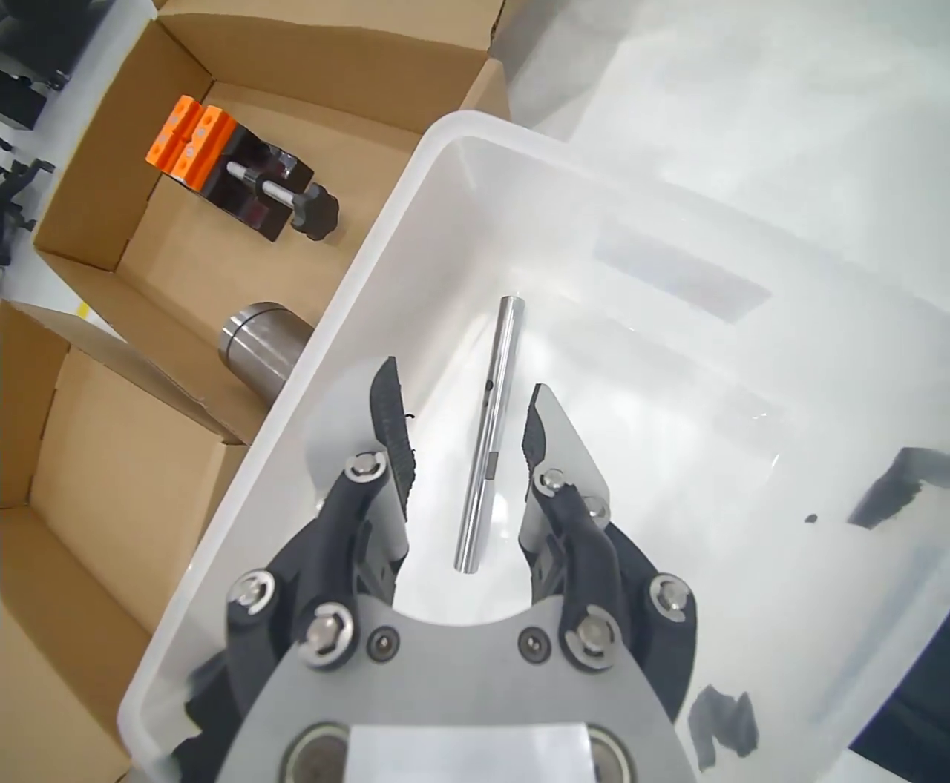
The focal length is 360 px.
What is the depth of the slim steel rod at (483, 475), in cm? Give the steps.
Physical size ~ 15.7 cm
Opposite edges: (466, 573), (515, 296)
Size in the image = sqrt((515 - 466)**2 + (573 - 296)**2) = 281 px
Distance from the camera = focal length * physical size / size in the image = 360 * 15.7 / 281 = 20.1 cm
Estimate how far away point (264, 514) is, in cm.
15.2
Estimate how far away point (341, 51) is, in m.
0.202
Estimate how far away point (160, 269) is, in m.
0.294
